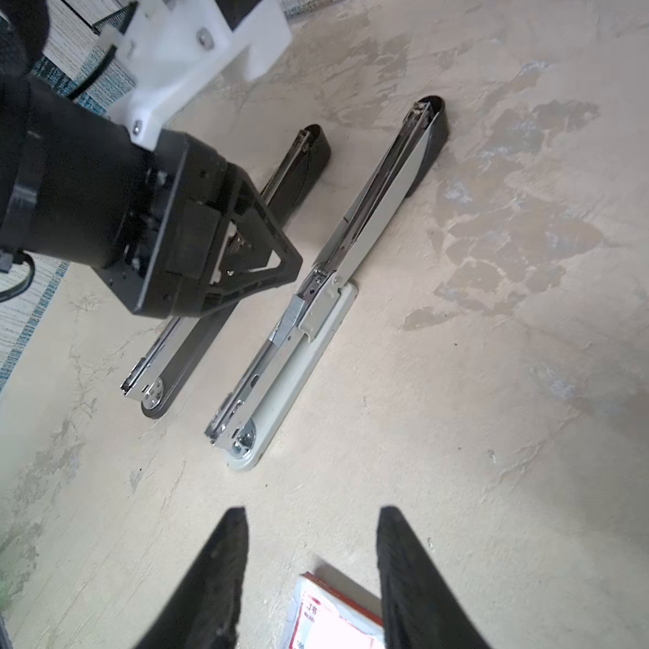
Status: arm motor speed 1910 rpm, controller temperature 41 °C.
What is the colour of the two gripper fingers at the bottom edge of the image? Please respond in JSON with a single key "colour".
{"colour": "black"}

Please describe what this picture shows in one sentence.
The picture shows two long metal stapler-like tools lying side by side on a worn beige surface, with a black and white robotic device above them and a small red-and-white item partly visible between two gripper fingers at the bottom.

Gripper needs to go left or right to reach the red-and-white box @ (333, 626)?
Right.

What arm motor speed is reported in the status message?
The reported arm motor speed is 1910 rpm.

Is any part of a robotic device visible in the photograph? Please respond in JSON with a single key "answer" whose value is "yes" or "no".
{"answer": "yes"}

